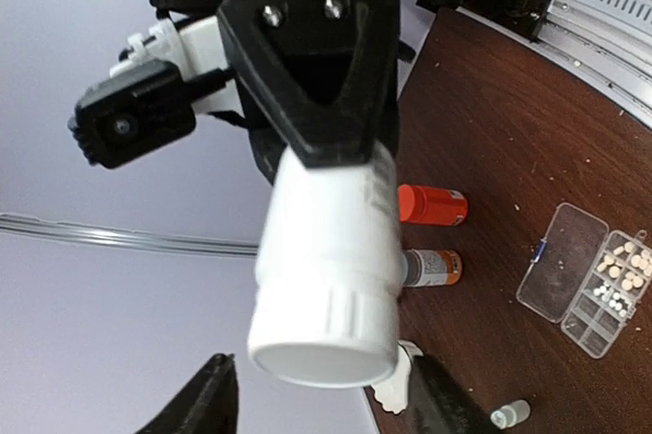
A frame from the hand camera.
**Question:** To place a caption next to the orange bottle at (430, 206) inside the gap between the orange bottle at (430, 206) and the gripper, should it sit to the left or right of the orange bottle at (430, 206)?
**Answer:** left

**Question:** I want to add a text label beside the white bottle at (512, 413) on its side facing the gripper. Should it go to the left or right of the white bottle at (512, 413)?
**Answer:** left

